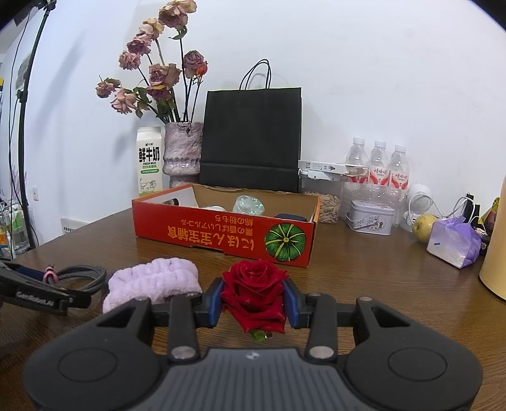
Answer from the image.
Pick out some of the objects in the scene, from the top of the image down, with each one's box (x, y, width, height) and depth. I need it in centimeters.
dried pink rose: [126, 33, 26, 23], 38.2 cm
dried pink rose: [183, 50, 24, 28], 44.1 cm
dried pink rose: [118, 51, 22, 19], 45.8 cm
dried pink rose: [149, 63, 32, 26], 45.0 cm
dried pink rose: [96, 81, 19, 17], 50.6 cm
dried pink rose: [147, 83, 24, 17], 47.0 cm
dried pink rose: [111, 88, 26, 26], 46.7 cm
black paper bag: [199, 88, 103, 105], 53.9 cm
white milk carton: [137, 127, 27, 69], 55.9 cm
clear plastic bottle: [346, 138, 23, 45], 56.7 cm
clear plastic bottle: [368, 140, 22, 46], 53.6 cm
clear plastic bottle: [389, 145, 21, 45], 53.0 cm
clear plastic jar: [299, 170, 44, 54], 53.3 cm
red cardboard box: [132, 184, 188, 83], 32.5 cm
white tin box: [346, 200, 49, 35], 49.7 cm
yellow pear: [412, 214, 26, 29], 42.9 cm

